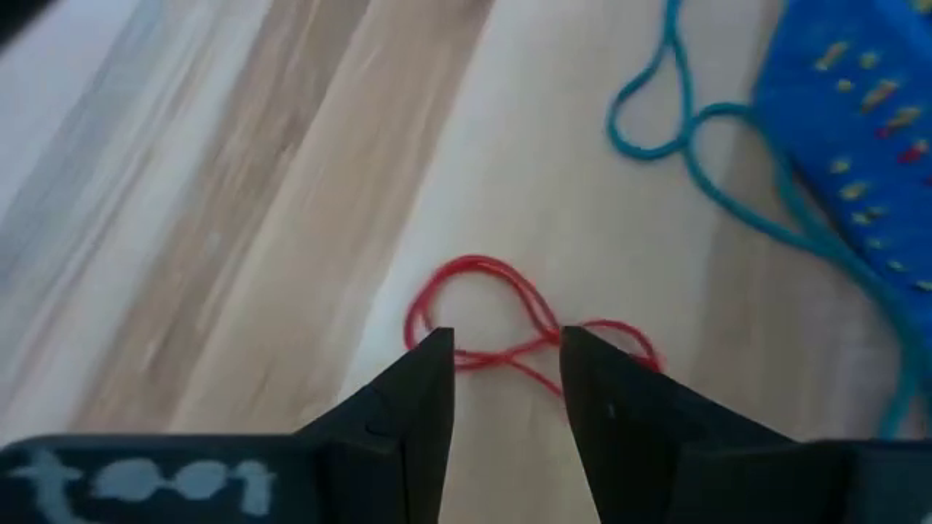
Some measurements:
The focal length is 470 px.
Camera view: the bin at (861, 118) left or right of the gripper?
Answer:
Right
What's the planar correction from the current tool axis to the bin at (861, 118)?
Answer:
79 mm to the right / 51 mm up
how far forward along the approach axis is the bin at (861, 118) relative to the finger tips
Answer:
15 mm
